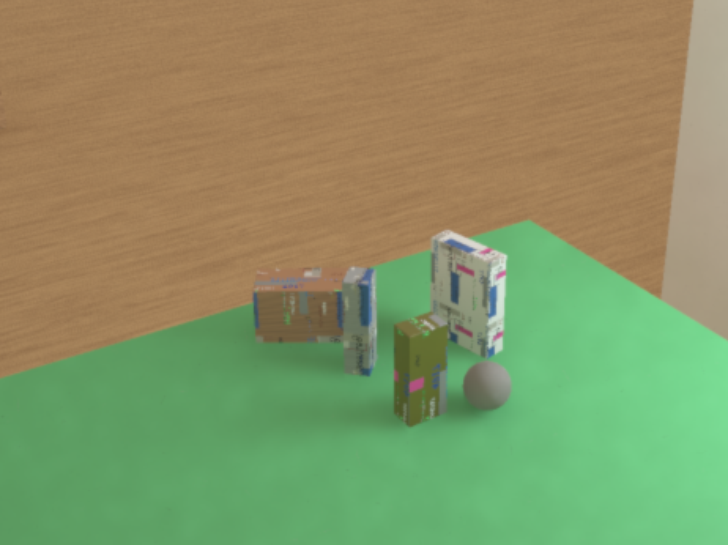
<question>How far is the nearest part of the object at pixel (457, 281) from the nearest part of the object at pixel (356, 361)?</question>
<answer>72mm.</answer>
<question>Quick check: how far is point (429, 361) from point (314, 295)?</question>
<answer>162mm.</answer>
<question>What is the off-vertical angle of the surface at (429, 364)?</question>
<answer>0°.</answer>
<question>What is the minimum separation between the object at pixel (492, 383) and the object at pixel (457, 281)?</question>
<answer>51mm.</answer>
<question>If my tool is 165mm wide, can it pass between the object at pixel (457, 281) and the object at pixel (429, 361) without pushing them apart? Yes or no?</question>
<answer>No.</answer>
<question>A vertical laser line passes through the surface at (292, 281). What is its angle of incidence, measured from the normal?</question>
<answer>0°.</answer>
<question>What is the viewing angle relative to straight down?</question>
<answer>61°.</answer>
